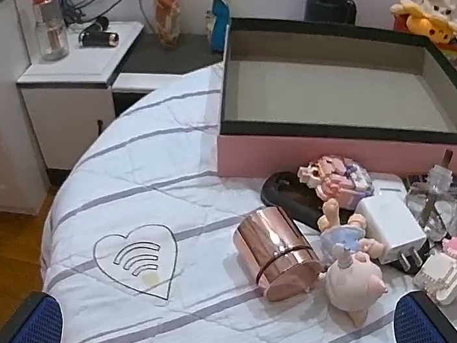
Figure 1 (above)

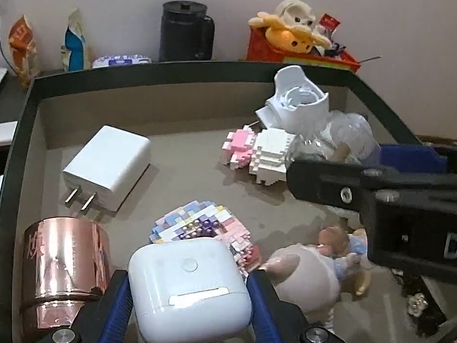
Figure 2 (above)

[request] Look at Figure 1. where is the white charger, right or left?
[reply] right
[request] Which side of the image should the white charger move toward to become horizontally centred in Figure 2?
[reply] right
